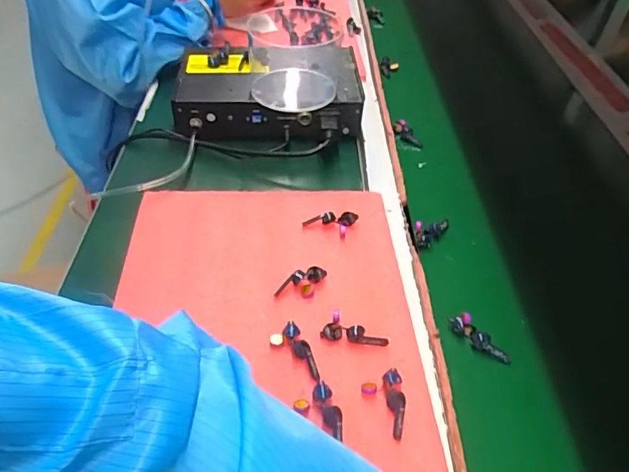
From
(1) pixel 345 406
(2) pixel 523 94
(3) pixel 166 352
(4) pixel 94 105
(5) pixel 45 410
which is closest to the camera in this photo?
(5) pixel 45 410

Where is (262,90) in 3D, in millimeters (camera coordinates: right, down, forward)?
(-64, -180, 612)

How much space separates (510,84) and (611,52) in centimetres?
59.0

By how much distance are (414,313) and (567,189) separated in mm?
1030

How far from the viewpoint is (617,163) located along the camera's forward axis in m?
1.23

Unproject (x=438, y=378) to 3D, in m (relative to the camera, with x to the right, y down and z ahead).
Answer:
(0.100, 0.117, 0.412)

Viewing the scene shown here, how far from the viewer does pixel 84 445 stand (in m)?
0.22

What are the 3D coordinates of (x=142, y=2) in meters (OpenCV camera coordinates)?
(-0.251, -0.340, 0.709)

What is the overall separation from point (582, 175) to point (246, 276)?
111.3 cm

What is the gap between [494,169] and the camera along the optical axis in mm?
1352

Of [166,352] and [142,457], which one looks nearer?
[142,457]

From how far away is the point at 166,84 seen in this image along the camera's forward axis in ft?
2.39

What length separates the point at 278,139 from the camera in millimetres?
630

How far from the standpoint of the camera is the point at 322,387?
38.3cm

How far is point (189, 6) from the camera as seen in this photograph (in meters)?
0.75

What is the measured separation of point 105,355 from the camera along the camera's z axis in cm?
24.1

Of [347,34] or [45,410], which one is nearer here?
[45,410]

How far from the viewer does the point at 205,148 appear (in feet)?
1.94

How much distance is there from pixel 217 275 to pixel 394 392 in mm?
192

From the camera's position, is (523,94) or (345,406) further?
(523,94)

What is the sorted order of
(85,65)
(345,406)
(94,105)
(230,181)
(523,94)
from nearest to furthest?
(345,406)
(230,181)
(85,65)
(94,105)
(523,94)

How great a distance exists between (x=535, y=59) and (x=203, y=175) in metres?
1.03

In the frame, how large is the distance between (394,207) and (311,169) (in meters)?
0.11
